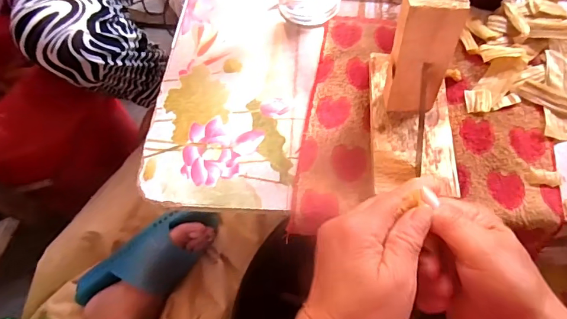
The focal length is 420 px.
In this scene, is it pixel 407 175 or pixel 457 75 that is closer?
pixel 407 175

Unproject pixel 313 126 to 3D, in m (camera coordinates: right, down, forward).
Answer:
(0.030, -0.031, 0.391)

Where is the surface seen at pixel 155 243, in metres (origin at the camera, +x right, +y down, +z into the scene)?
(-0.156, 0.104, 0.558)

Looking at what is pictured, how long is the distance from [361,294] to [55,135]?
0.62 meters

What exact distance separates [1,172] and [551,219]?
0.73 meters

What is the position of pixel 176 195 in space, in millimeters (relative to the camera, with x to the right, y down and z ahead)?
(-91, 30, 380)

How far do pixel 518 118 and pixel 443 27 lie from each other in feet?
0.51

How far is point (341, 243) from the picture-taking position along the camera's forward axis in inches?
10.19

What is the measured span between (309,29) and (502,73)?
204mm

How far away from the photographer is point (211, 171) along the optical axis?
387 mm

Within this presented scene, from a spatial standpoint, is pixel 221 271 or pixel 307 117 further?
pixel 221 271

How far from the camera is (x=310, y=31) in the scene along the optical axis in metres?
0.45

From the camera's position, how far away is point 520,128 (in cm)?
37.0

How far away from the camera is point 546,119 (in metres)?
0.37

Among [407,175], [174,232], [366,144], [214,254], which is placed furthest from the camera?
[214,254]

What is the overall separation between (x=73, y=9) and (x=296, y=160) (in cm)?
37.9

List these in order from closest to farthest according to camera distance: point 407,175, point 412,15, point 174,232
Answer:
1. point 412,15
2. point 407,175
3. point 174,232

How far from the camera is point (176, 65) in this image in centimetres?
43.9

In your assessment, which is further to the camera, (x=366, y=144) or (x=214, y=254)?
(x=214, y=254)

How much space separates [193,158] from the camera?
0.39m

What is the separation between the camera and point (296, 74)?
42.0cm

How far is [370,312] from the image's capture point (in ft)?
0.80

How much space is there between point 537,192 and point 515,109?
0.09m
